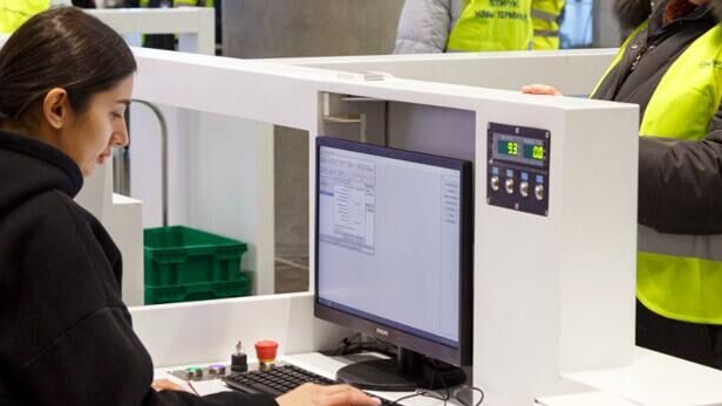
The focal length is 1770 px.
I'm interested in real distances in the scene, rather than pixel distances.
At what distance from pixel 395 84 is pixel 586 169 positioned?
54 cm

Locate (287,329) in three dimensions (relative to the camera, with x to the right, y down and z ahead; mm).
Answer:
(-125, 216, 3027)

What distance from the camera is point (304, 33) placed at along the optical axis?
22.8 feet

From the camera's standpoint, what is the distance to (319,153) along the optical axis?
9.36ft

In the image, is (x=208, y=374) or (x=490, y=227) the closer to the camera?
(x=490, y=227)

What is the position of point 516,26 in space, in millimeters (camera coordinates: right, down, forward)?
(492, -560, 5595)

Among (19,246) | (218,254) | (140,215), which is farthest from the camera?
(218,254)

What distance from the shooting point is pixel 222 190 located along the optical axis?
18.0 feet

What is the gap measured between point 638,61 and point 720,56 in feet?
0.64

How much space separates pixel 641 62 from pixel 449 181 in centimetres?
48

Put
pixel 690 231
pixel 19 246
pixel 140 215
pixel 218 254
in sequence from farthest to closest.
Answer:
pixel 218 254 → pixel 140 215 → pixel 690 231 → pixel 19 246

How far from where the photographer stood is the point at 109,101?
240 centimetres

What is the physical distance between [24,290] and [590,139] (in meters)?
0.72

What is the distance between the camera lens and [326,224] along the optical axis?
289cm

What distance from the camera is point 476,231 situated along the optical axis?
2.45m

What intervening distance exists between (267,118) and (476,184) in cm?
65

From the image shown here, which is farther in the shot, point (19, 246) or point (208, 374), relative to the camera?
point (208, 374)

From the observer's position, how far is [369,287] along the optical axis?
2783mm

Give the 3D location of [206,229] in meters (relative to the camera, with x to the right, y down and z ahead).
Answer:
(-0.49, 0.08, 5.60)

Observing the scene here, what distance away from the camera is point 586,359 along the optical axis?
2.26 m

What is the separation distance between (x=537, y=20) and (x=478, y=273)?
20.6 feet

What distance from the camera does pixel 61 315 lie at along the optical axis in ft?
7.11

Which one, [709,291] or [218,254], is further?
[218,254]
